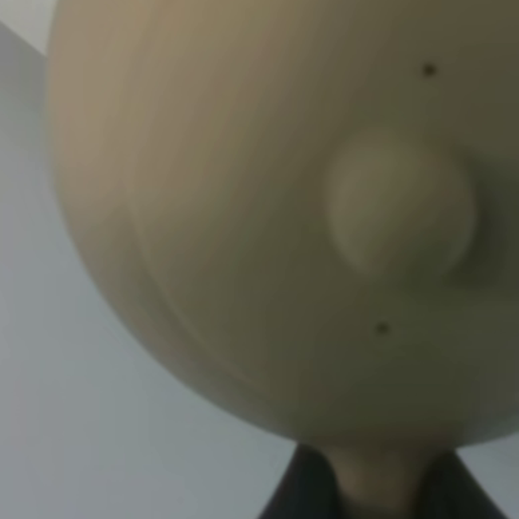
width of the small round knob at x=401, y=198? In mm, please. 16 mm
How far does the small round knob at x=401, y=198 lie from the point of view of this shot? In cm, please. 8.4 cm
